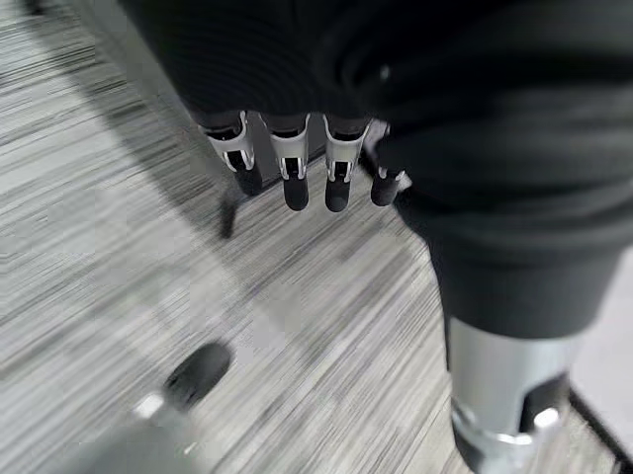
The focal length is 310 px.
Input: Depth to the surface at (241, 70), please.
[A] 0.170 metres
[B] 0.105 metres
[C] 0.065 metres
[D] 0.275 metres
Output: C
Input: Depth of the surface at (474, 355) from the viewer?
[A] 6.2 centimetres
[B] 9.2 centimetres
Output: A
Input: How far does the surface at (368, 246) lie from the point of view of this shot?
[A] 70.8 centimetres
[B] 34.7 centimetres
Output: A
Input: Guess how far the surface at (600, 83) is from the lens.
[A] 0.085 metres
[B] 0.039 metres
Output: B
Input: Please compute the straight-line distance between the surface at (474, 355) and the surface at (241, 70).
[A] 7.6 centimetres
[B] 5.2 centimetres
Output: A
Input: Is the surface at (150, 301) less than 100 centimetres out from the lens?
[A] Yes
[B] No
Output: A
